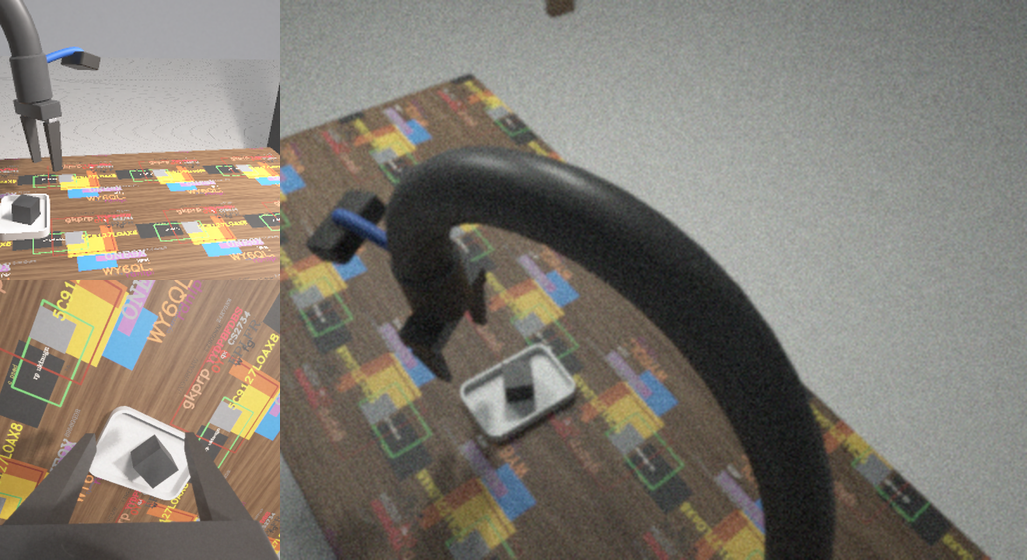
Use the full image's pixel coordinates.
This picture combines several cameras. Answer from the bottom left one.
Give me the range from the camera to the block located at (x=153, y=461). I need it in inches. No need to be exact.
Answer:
9
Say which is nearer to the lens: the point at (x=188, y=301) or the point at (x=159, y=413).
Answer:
point at (x=188, y=301)
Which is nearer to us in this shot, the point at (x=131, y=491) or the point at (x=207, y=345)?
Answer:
point at (x=207, y=345)
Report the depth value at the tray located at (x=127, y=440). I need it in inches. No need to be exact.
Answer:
10
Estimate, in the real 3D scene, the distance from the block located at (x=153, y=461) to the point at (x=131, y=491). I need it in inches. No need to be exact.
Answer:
3
